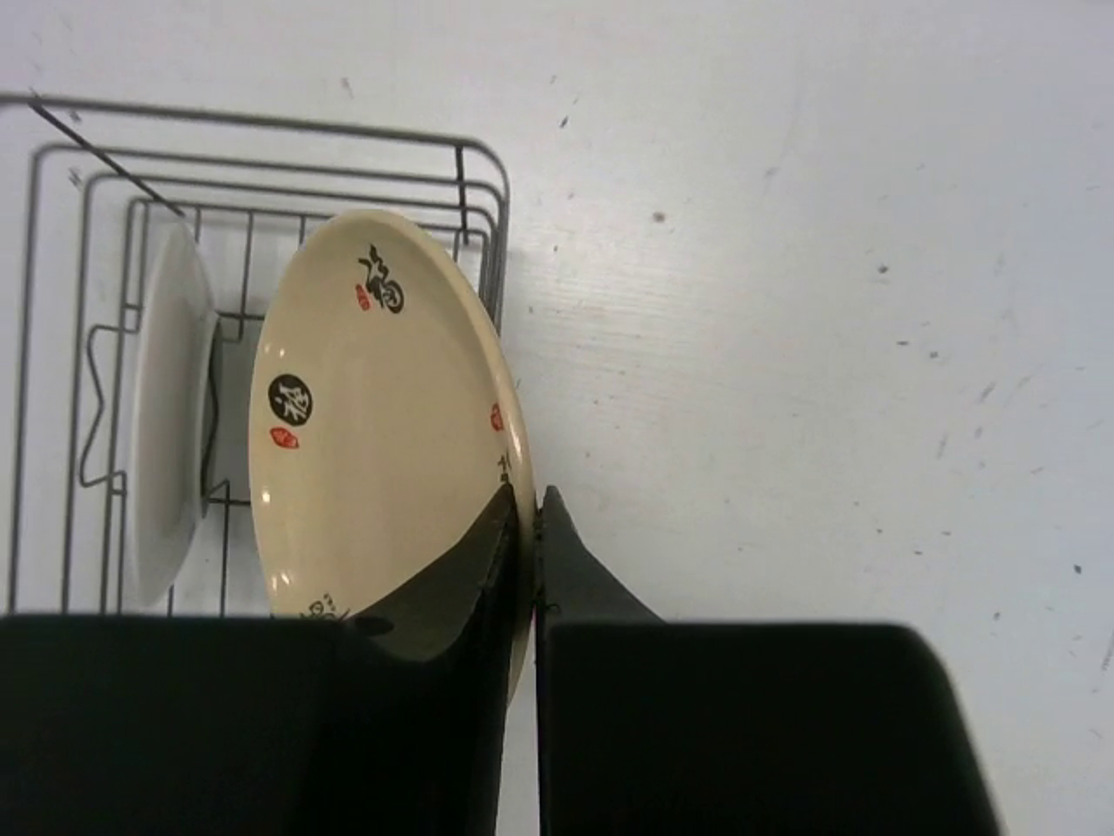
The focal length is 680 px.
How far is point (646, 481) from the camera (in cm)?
42.3
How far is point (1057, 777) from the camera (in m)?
0.440
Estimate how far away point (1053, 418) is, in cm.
42.7
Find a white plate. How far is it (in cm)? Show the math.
Location: (180, 314)
Edges: (157, 597), (184, 229)
Span in the image = √((184 - 157)² + (597 - 229)²) = 369 px
True span ≈ 16.5 cm
Distance = focal length × true span / span in the image = 680 × 16.5 / 369 = 30.4 cm
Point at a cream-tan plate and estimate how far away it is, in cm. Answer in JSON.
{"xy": [385, 425], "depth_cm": 19.1}
